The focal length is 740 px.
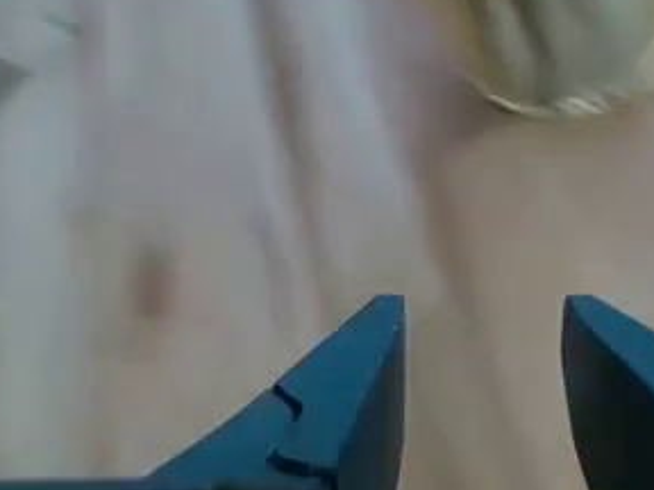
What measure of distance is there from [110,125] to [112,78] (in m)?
0.03

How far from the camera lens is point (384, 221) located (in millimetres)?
260

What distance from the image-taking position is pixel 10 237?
1.190ft

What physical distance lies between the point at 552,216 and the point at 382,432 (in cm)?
16.3

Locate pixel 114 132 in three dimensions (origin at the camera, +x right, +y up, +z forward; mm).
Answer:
(-97, 53, 358)

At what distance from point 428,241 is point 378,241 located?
19mm

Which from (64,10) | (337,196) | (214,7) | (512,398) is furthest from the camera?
(64,10)

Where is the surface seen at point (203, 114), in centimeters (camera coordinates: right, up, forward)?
(-5.3, 5.8, 33.3)

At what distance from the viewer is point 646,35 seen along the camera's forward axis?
21.8cm

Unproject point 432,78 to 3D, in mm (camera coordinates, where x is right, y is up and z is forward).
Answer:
(40, 64, 276)

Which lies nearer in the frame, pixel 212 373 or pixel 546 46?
pixel 546 46

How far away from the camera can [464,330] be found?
0.23m

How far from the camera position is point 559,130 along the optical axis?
0.783 ft

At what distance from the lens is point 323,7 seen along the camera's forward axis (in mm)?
324

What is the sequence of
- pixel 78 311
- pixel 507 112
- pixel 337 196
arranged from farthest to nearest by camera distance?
pixel 78 311
pixel 337 196
pixel 507 112

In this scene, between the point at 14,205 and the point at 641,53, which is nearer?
the point at 641,53

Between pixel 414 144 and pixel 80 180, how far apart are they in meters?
0.17

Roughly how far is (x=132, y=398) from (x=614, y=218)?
0.594ft

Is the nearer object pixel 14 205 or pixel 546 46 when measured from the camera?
pixel 546 46

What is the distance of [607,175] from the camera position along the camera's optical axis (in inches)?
8.79

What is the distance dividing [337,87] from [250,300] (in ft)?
0.30

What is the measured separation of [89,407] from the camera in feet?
0.96

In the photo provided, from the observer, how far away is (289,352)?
0.26 metres
